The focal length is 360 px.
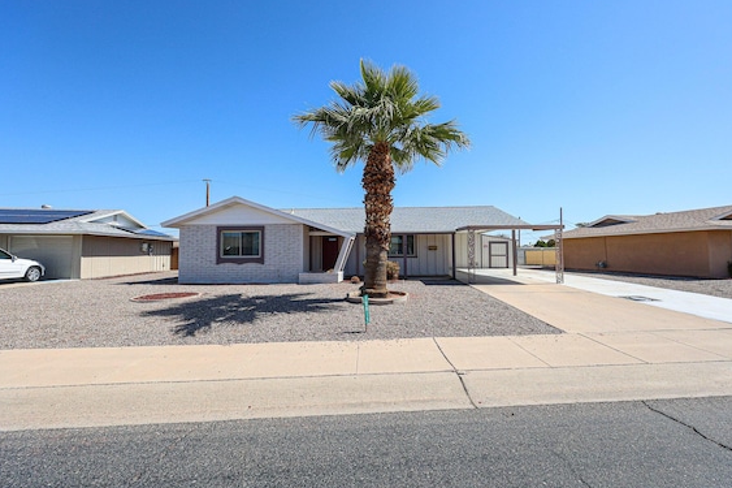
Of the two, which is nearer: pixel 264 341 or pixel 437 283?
pixel 264 341

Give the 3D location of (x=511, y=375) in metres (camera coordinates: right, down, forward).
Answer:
(2.03, 1.82, 4.86)

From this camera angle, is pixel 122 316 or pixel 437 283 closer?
pixel 122 316

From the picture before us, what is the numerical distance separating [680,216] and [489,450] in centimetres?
2551

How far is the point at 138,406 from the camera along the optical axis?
13.9ft

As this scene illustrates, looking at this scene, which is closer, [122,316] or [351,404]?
[351,404]

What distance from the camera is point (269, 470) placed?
9.77 ft

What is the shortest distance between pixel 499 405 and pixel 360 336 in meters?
3.41

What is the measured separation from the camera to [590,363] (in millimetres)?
5262

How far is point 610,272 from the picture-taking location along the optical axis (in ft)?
73.8

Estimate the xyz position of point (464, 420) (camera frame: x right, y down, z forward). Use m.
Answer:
(1.04, 1.85, 3.70)

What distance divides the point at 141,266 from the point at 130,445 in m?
24.2

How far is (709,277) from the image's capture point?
676 inches

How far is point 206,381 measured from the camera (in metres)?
4.92

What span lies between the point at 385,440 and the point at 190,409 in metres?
2.29

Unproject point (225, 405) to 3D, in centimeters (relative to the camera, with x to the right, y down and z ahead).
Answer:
(-160, 186, 422)

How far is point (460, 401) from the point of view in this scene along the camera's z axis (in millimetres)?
4165

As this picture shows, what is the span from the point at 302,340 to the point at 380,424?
11.3 ft

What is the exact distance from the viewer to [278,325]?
7.99 m

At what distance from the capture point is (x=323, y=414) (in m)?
3.95

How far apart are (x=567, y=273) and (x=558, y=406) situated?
21.2 m

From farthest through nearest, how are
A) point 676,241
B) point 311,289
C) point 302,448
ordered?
point 676,241 → point 311,289 → point 302,448

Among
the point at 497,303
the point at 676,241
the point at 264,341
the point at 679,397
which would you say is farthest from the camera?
the point at 676,241
